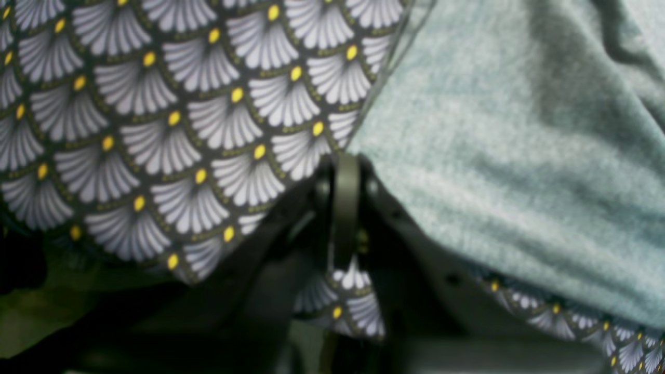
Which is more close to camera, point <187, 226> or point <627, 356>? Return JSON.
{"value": "point <187, 226>"}
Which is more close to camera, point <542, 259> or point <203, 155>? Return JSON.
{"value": "point <203, 155>"}
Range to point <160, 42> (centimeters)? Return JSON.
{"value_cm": 11.9}
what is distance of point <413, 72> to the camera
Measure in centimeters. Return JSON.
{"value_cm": 13.6}
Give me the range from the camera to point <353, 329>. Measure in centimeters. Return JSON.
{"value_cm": 13.6}
